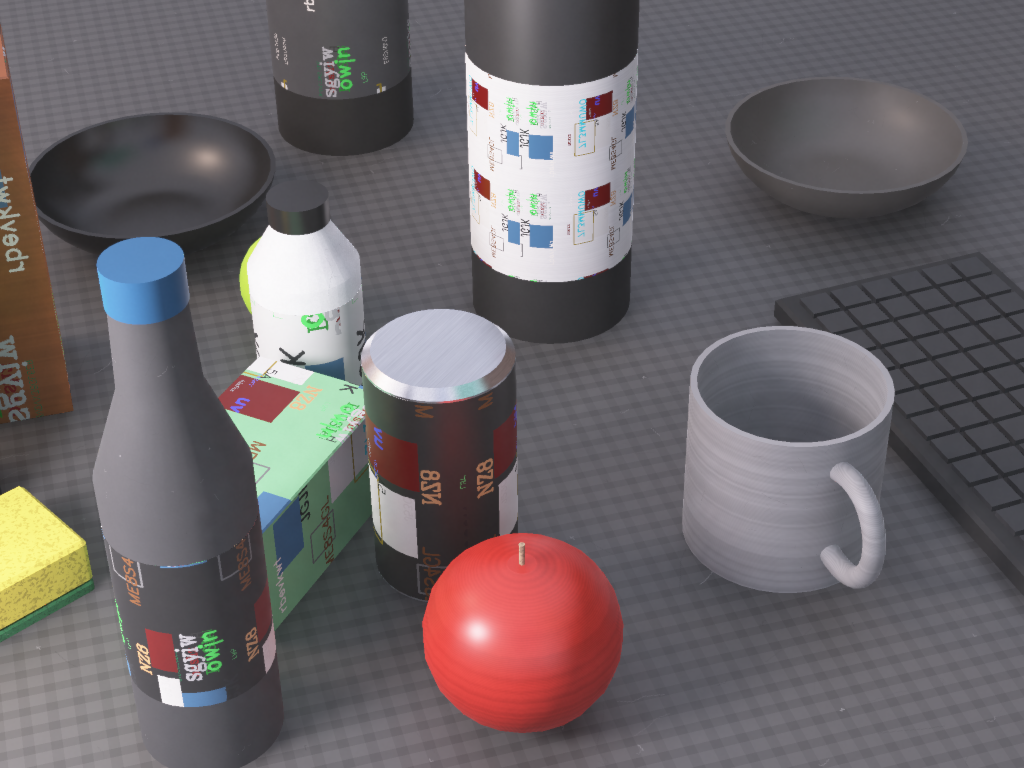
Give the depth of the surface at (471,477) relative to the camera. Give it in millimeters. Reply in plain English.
The camera is 786mm from the surface at (471,477).
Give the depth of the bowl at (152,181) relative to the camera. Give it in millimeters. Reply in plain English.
The camera is 1125mm from the bowl at (152,181).
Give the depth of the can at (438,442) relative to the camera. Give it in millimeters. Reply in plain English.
The camera is 770mm from the can at (438,442).
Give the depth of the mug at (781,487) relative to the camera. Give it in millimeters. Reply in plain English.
The camera is 798mm from the mug at (781,487).
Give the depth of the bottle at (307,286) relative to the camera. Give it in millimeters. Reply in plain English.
The camera is 879mm from the bottle at (307,286).
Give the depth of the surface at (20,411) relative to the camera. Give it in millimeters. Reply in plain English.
The camera is 940mm from the surface at (20,411).
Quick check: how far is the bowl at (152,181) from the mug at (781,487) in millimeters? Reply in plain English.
Roughly 499mm in a straight line.
